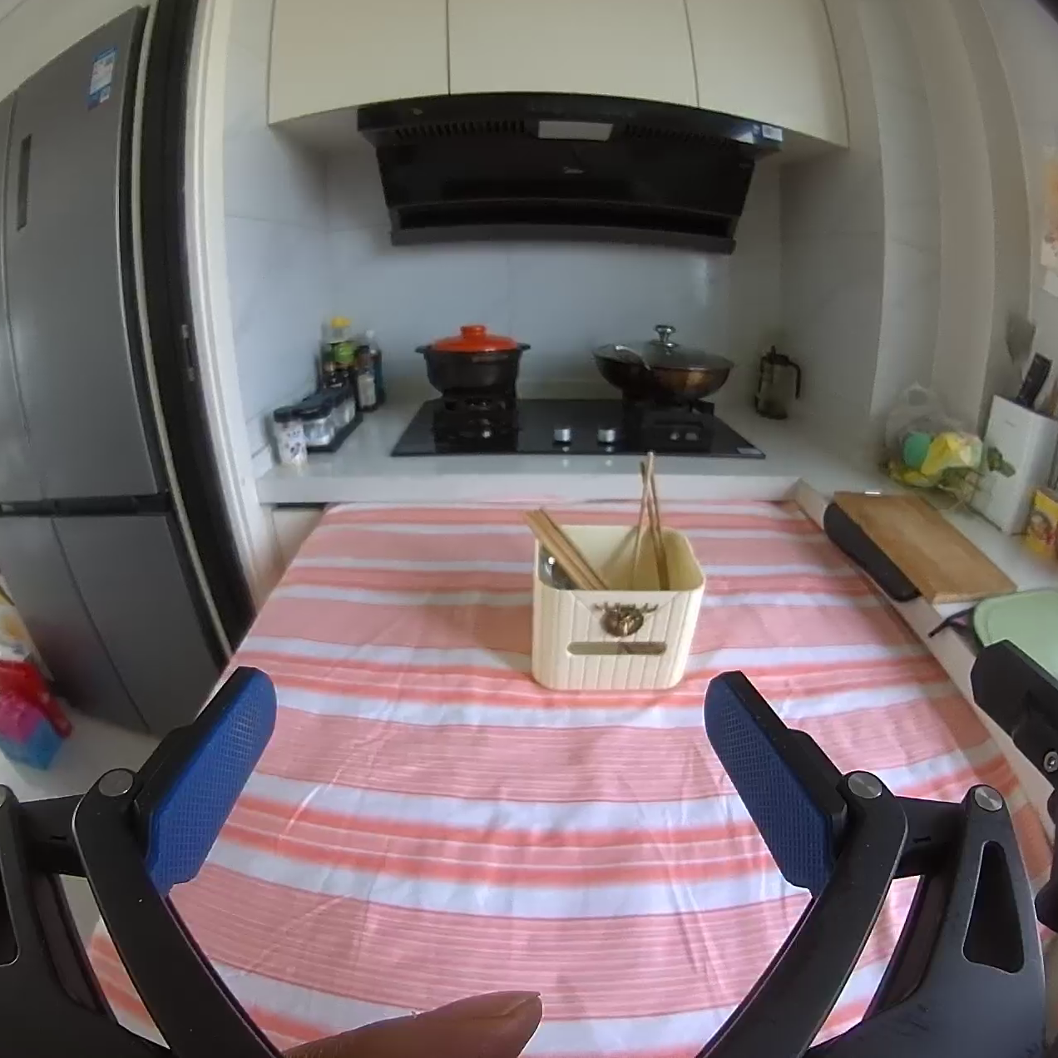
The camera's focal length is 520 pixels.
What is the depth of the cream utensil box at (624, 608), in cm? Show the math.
Physical size ≈ 15.6 cm
Edge pixels: (533, 607), (699, 610)
Size in pixels = √((699 - 533)² + (610 - 607)²) = 166 px
Depth = focal length × physical size / size in pixels = 520 × 15.6 / 166 = 48.9 cm
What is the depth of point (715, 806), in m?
0.359
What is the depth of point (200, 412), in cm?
76.9
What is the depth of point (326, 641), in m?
0.574
